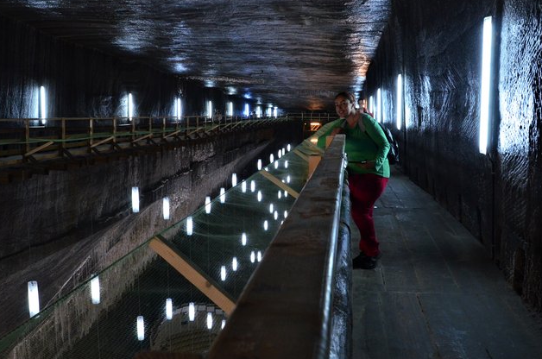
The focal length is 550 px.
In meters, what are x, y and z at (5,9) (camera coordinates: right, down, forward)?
(-6.82, -4.38, 13.92)

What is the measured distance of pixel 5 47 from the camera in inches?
593

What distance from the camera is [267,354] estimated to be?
32.5 inches

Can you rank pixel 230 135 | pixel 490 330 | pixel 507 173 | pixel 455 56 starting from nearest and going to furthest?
pixel 490 330 → pixel 507 173 → pixel 455 56 → pixel 230 135

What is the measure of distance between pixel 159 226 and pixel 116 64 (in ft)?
29.2

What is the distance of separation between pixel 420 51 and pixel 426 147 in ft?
5.39

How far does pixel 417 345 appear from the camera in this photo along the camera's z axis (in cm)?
316

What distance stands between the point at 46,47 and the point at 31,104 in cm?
217

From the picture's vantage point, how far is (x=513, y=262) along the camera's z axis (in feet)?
13.5

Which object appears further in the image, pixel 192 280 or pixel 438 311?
pixel 438 311

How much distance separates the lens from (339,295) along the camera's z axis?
81.7 inches

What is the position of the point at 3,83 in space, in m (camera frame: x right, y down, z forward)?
(-7.42, -2.67, 15.04)

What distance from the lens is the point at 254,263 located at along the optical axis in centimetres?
275

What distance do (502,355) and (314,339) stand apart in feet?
8.35

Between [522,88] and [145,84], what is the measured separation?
2456 centimetres

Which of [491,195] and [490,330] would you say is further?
[491,195]

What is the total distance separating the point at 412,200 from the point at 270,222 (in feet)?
18.1

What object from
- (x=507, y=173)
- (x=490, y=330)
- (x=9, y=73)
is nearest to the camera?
(x=490, y=330)

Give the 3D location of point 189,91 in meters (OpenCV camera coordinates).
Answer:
(-5.27, -5.66, 35.41)

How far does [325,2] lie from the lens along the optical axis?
12.7 metres

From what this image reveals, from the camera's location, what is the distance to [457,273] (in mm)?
4578

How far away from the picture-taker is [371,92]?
25707 millimetres

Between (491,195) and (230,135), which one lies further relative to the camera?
(230,135)
